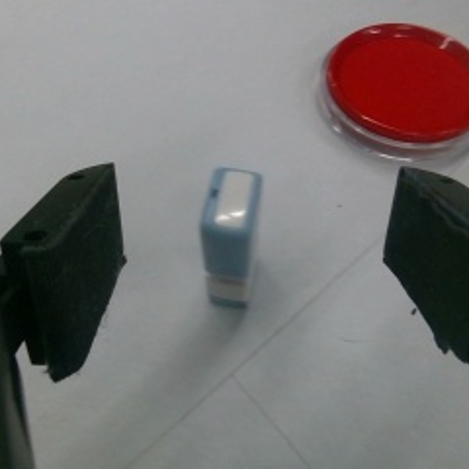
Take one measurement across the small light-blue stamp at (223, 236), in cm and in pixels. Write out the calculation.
Physical size ≈ 1.4 cm
Endpoints: (200, 234), (253, 240)
Size in pixels = √((253 − 200)² + (240 − 234)²) = 53 px
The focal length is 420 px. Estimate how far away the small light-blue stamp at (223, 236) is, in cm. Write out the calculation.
Distance from the camera = focal length × physical size / size in pixels = 420 × 1.4 / 53 = 11.1 cm
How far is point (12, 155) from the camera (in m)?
0.20
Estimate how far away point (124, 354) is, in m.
0.15
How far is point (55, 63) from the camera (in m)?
0.23
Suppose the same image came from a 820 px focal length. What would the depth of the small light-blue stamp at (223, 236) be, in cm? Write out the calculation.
Distance from the camera = focal length × physical size / size in pixels = 820 × 1.4 / 53 = 21.7 cm
